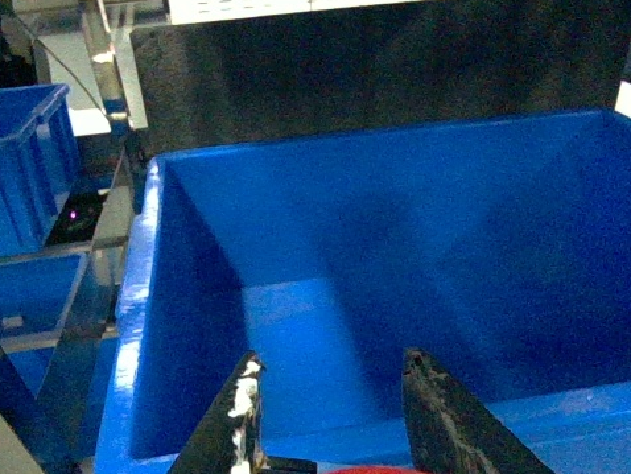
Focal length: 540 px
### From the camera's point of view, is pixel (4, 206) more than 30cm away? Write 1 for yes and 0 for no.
1

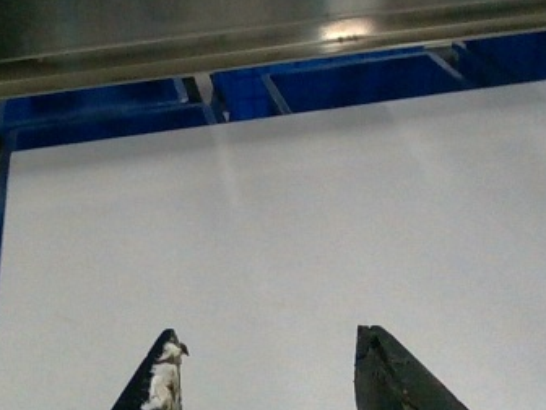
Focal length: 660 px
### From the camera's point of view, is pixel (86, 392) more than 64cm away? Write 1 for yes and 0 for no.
0

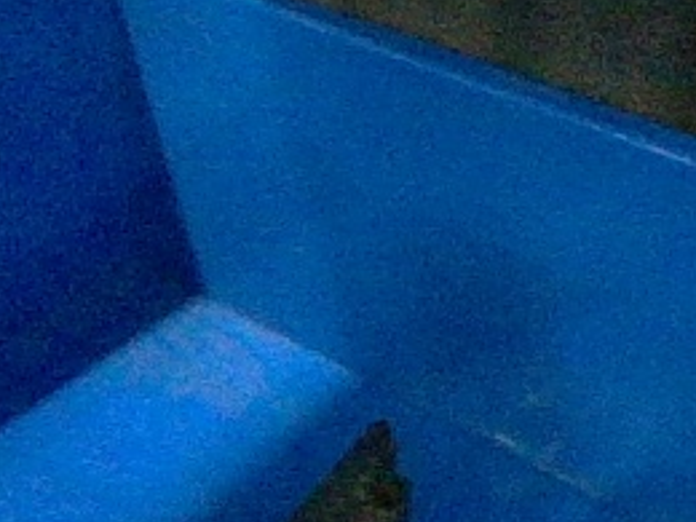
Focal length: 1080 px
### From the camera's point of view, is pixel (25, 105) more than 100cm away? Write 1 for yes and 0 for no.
0

